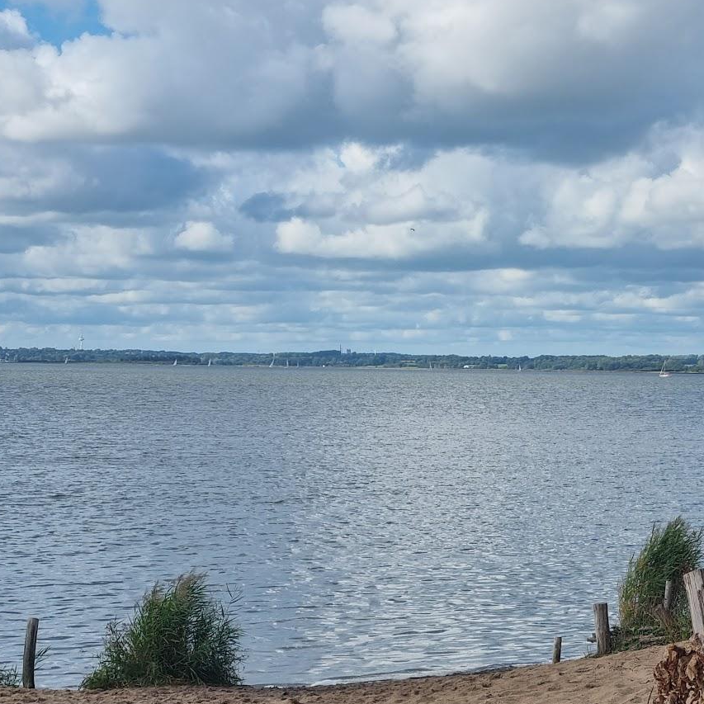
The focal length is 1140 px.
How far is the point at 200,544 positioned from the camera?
3370 cm

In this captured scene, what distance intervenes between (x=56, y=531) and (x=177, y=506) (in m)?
6.77

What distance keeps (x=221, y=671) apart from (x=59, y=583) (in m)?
11.3

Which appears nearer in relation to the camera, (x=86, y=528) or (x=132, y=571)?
(x=132, y=571)

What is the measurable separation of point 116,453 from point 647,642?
52490 mm

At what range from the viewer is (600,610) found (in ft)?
56.8

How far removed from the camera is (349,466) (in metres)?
59.6

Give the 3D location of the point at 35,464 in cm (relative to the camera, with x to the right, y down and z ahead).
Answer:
(-1634, 577, 5943)

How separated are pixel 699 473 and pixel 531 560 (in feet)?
90.3

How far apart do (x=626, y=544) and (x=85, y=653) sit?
18082 millimetres

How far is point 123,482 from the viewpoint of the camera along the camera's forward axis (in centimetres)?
5068

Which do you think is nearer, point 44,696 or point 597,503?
point 44,696

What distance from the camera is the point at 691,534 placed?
865 inches

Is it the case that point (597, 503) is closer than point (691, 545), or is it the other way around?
point (691, 545)

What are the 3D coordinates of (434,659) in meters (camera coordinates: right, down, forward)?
(1.44, 5.35, 20.18)

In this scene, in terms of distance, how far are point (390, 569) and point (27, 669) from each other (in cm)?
1375

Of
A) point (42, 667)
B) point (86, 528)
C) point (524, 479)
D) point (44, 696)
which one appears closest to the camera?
point (44, 696)

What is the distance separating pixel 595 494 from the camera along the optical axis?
152 feet

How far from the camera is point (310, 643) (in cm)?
2177

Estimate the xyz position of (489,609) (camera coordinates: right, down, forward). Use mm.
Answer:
(2952, 5501, 24657)

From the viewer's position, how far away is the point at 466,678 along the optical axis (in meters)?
17.1

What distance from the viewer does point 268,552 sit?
32.4m

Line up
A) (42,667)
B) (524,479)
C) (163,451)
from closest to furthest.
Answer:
(42,667) → (524,479) → (163,451)
